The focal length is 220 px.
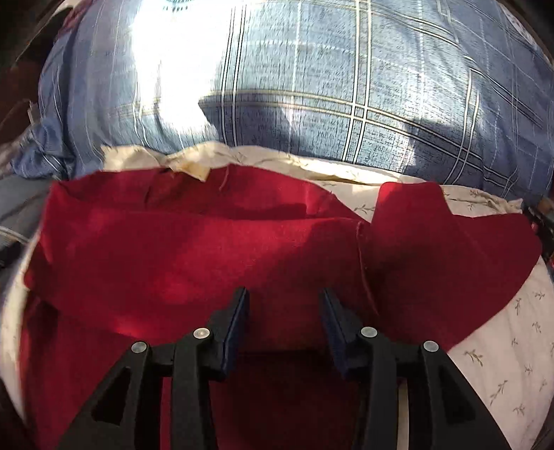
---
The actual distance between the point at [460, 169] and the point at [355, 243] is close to 24.4 centimeters.
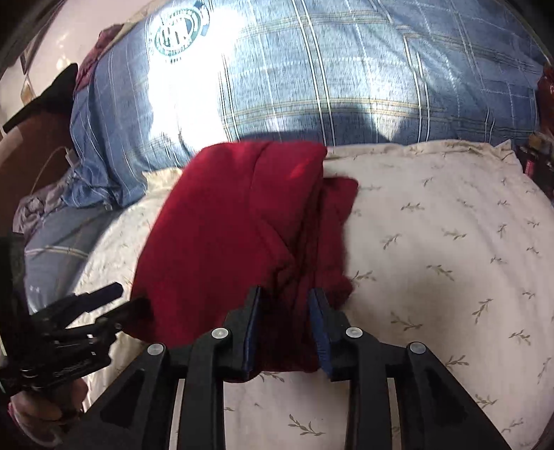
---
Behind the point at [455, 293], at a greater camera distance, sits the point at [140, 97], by 22.7 centimeters.
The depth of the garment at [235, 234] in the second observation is 17.6 centimeters.
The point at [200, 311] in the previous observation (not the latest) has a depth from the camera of 11.8 centimeters.
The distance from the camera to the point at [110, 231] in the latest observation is 37.9 centimeters.
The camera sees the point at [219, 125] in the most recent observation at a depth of 34.7 centimeters.
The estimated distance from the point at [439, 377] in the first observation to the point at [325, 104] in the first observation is 27.3 centimeters.
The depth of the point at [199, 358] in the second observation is 6.1 centimeters.
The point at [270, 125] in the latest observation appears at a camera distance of 32.9 centimeters.
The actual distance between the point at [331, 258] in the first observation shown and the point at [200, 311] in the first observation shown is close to 8.8 centimeters.
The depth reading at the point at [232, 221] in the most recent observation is 18.4 centimeters.
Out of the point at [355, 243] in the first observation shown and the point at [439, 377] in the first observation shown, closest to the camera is the point at [439, 377] in the first observation shown.
